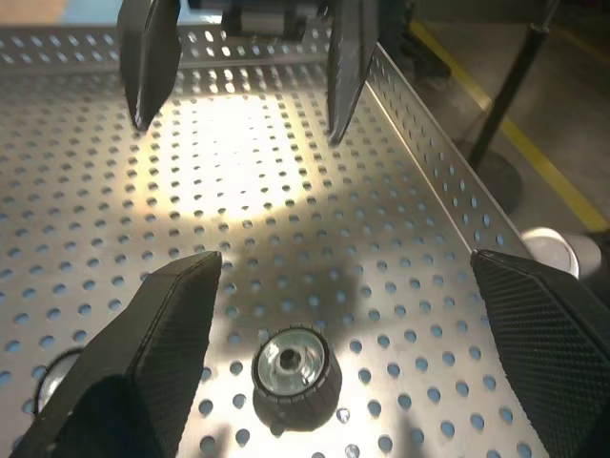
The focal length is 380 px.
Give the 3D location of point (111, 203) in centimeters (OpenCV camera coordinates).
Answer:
(-12.6, -1.9, 23.8)

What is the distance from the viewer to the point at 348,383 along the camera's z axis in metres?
0.176

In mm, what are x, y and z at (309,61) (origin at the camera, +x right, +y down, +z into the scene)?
(2, -175, 377)

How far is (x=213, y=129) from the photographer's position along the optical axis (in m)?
0.298

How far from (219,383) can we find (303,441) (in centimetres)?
4.6

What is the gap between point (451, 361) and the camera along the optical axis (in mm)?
184

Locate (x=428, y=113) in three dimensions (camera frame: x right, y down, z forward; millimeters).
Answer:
(89, -88, 273)

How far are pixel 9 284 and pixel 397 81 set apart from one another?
12.05 inches

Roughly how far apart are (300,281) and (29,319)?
0.461 ft

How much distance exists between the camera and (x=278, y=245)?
0.226 meters

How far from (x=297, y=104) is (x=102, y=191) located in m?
0.176

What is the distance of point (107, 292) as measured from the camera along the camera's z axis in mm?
198

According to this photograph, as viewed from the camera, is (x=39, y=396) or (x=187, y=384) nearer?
(x=187, y=384)

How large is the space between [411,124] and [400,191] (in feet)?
0.215

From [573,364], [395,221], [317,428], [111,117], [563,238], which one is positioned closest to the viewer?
[573,364]

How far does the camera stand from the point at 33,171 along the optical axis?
0.252 metres

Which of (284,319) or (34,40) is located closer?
(284,319)

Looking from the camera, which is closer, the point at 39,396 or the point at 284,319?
the point at 39,396

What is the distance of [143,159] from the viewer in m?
0.268

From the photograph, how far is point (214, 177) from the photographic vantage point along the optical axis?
0.857 ft

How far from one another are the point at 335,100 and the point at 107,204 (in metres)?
0.174

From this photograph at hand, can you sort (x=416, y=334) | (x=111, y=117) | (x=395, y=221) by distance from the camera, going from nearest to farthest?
(x=416, y=334), (x=395, y=221), (x=111, y=117)

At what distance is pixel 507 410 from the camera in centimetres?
17.2
